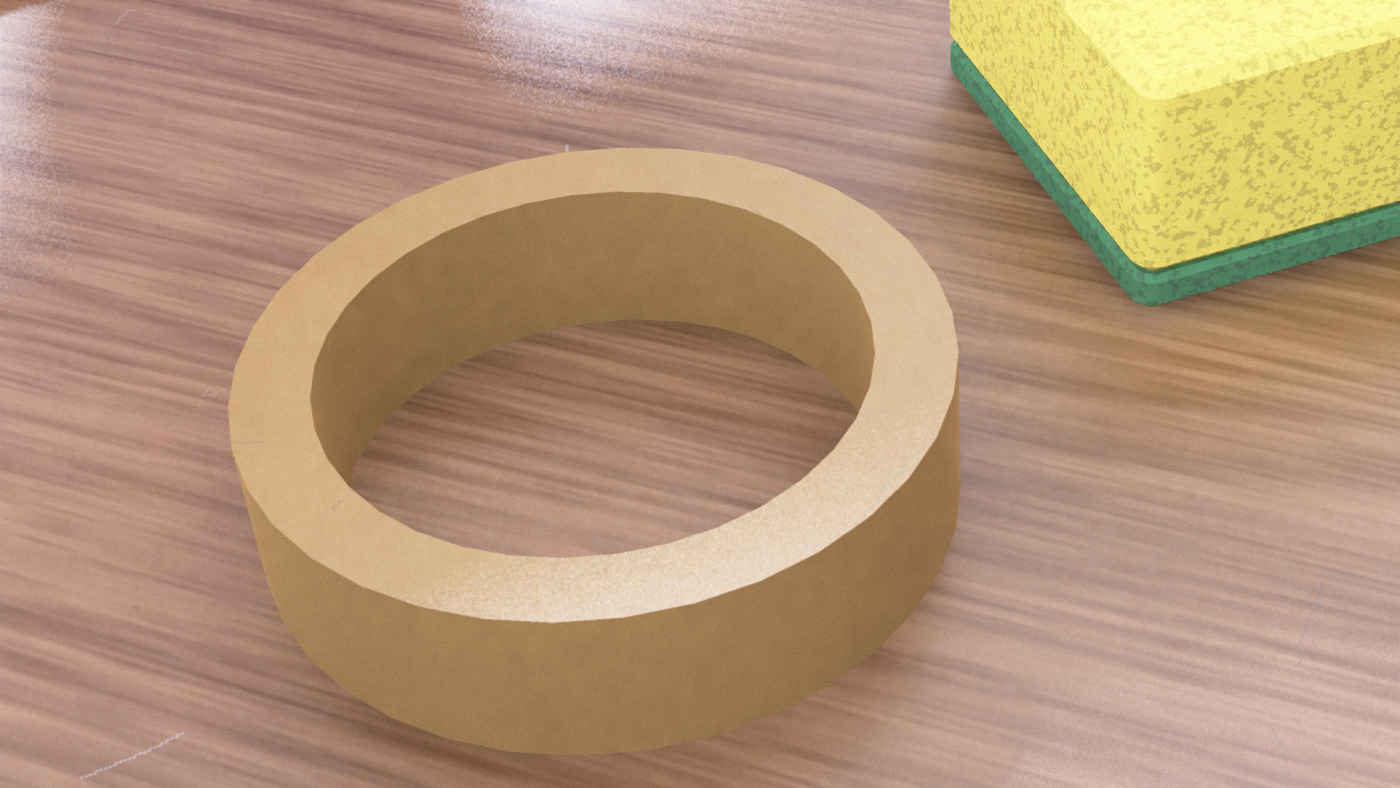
> Give the 3D distance separating point (660, 290) and point (1360, 681).
(A) 6.5 cm
(B) 12.0 cm
B
> Give the 3D distance separating point (1300, 157) and point (780, 681).
(A) 6.1 cm
(B) 11.5 cm
B
> Give the 3D distance separating point (1173, 210) and point (1259, 703).
(A) 2.1 cm
(B) 8.1 cm
(C) 4.1 cm
B
